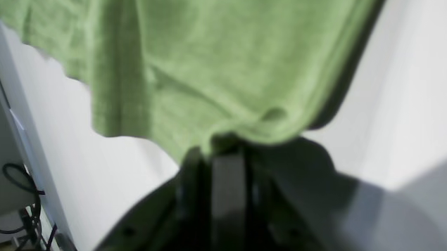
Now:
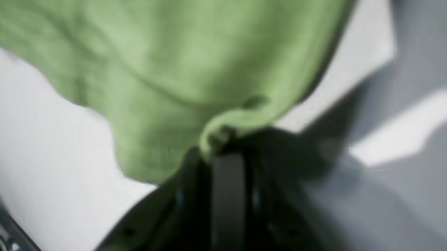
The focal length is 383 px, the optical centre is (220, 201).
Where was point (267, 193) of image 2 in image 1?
on the gripper
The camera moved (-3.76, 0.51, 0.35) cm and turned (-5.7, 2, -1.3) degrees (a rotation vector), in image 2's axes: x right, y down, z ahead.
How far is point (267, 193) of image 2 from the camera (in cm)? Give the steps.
Match in image 1: it moves with the camera, so can't triangulate
Depth by eye ≈ 9.7 cm
